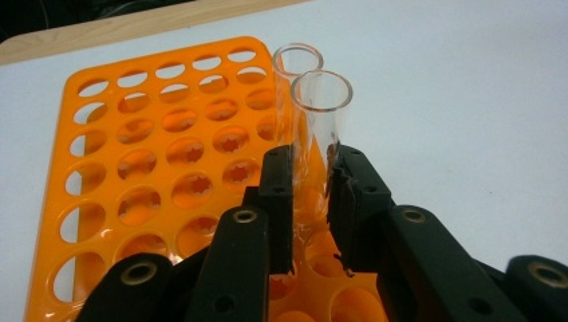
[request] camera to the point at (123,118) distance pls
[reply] Close to 15 cm.
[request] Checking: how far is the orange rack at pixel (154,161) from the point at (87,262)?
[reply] Around 5 cm.
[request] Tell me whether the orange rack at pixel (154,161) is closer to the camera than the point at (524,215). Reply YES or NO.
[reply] YES
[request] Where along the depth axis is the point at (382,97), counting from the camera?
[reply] The point at (382,97) sits about 23 cm away.
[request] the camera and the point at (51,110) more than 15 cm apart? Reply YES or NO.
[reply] YES
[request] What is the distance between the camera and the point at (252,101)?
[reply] Roughly 16 cm from the viewpoint.
